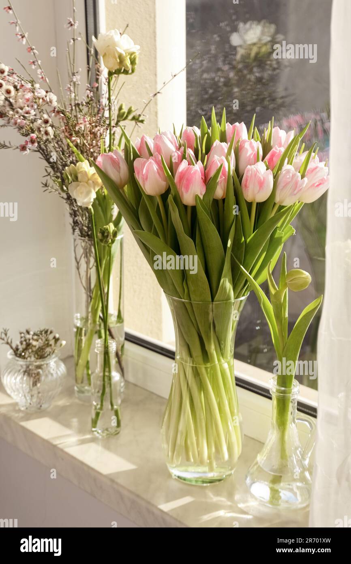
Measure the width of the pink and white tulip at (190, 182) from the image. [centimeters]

3.3cm

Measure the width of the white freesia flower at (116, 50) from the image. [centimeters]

5.8cm

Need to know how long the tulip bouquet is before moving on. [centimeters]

43.4cm

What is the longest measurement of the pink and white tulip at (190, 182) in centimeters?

5.0cm

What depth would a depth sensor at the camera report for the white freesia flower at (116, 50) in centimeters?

109.2cm

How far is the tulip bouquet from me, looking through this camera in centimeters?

102.8cm

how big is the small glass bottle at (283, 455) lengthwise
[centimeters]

16.0cm

